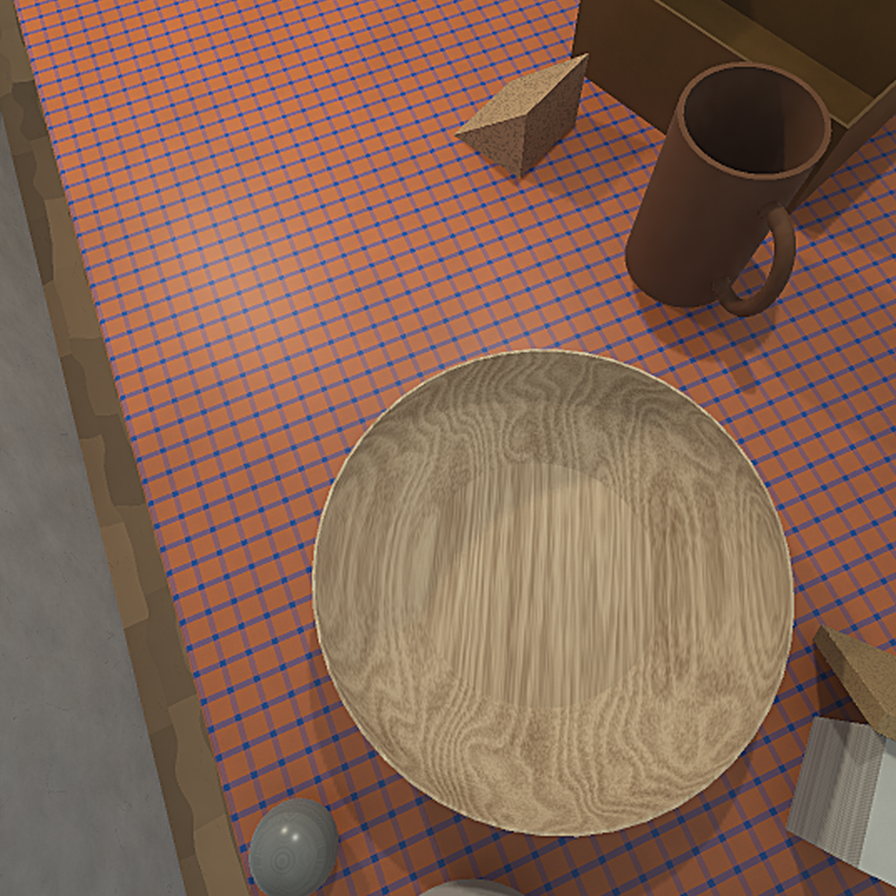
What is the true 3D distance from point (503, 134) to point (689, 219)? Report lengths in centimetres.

15.0

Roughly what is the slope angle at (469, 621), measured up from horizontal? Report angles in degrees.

0

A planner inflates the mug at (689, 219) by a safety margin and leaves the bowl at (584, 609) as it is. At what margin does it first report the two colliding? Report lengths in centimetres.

7.4

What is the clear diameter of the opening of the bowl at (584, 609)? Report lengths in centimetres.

21.5

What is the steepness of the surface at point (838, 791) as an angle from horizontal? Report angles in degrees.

90

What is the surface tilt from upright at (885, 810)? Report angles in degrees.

90

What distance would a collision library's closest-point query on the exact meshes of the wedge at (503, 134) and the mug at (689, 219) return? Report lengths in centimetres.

8.6

